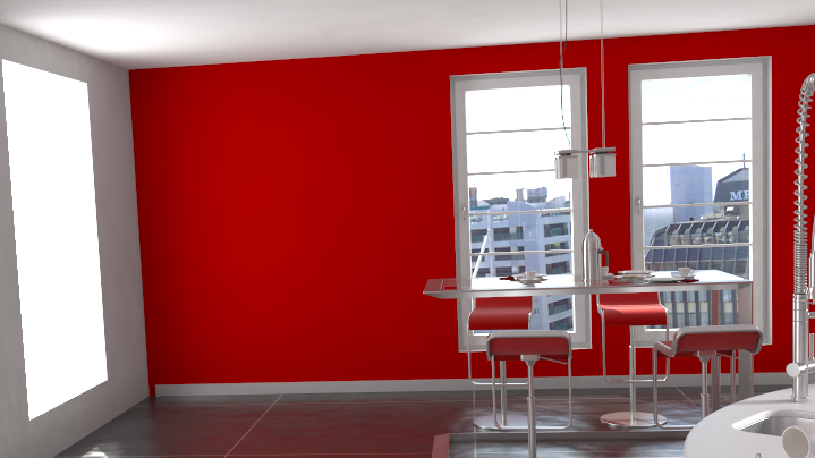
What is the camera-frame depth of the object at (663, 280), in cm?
538.1
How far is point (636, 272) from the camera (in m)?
5.893
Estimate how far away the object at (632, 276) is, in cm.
562.4
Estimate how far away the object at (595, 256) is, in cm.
565.0
